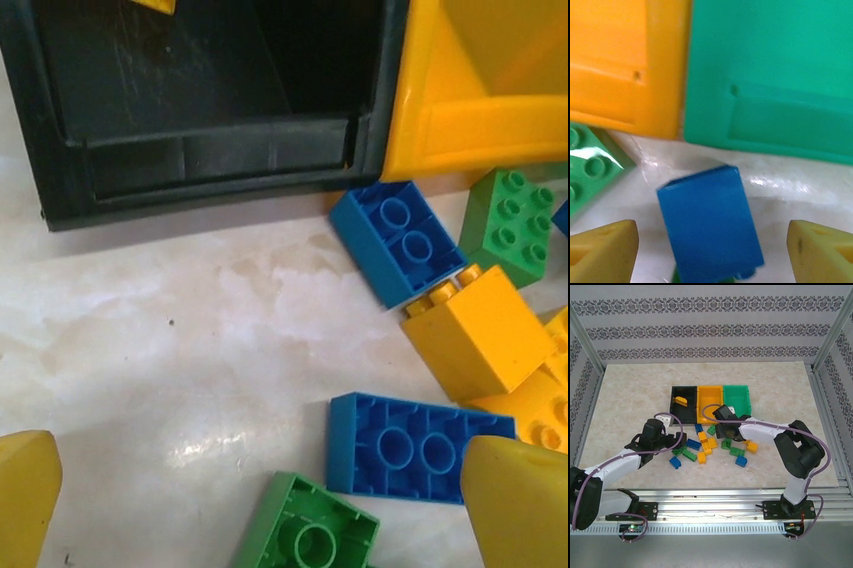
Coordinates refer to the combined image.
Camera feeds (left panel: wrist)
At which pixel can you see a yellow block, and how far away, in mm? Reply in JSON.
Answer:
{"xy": [484, 332], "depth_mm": 170}

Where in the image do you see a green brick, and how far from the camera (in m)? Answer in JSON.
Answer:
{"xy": [510, 222], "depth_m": 0.210}

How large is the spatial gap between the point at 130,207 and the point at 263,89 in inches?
4.00

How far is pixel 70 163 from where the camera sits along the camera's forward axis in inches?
5.12

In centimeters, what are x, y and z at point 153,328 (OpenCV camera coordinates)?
(-4.7, 1.6, 16.4)

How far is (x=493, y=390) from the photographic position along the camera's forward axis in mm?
170

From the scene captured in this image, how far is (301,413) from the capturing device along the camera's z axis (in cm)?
17.1

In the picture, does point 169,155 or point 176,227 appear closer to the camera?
point 169,155

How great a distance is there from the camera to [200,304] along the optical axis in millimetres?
172

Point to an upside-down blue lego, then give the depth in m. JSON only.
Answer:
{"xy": [400, 444], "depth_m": 0.156}

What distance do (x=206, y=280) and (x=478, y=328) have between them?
0.101 m

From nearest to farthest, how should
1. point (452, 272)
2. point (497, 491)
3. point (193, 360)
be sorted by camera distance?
point (497, 491)
point (193, 360)
point (452, 272)

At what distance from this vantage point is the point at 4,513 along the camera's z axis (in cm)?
7.2

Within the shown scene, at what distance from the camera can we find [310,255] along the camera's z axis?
19.5cm

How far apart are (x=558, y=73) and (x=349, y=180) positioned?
0.129 meters

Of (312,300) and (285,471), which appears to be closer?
(285,471)

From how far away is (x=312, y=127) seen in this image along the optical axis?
16.3cm

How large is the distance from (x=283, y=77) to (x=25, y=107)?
0.417 feet

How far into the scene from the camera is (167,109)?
0.194m

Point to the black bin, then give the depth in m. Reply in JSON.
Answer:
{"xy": [206, 177], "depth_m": 0.154}

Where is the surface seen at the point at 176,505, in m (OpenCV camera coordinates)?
(-0.035, 0.071, 0.147)

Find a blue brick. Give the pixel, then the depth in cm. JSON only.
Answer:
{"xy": [396, 235], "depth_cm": 19.4}
